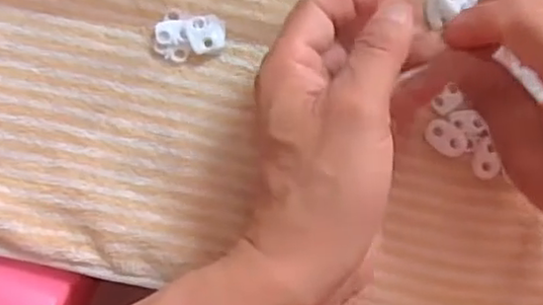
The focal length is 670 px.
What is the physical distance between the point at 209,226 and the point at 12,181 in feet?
0.322

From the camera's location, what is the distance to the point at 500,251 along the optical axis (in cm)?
35.3

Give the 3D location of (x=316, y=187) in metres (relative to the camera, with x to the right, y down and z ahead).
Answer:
(0.017, 0.013, 0.251)

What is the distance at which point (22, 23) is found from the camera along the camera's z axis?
335mm

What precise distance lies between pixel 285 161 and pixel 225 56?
10.1 centimetres

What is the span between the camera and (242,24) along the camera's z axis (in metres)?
0.346

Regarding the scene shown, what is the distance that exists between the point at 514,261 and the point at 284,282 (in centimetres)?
15.8

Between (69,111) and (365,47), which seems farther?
(69,111)

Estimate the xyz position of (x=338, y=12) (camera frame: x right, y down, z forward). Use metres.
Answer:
(0.030, -0.064, 0.302)

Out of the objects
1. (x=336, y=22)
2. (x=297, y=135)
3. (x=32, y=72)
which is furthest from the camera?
(x=32, y=72)

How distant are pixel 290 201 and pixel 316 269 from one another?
0.090ft

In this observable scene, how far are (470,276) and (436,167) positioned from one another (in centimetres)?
6.0

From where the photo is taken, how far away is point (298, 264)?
25.2 centimetres

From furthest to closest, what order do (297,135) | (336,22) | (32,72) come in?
(32,72)
(336,22)
(297,135)

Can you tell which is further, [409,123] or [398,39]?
[409,123]

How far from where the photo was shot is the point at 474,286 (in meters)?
0.349

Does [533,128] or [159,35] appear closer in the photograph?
[533,128]

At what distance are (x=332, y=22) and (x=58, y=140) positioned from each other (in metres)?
0.146

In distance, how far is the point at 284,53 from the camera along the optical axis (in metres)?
0.286

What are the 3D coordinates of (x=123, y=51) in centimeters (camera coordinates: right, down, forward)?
(-7.5, -5.1, 33.9)

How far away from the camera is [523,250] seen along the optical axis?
353 mm

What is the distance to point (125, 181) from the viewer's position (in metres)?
0.333

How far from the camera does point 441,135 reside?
1.137 feet
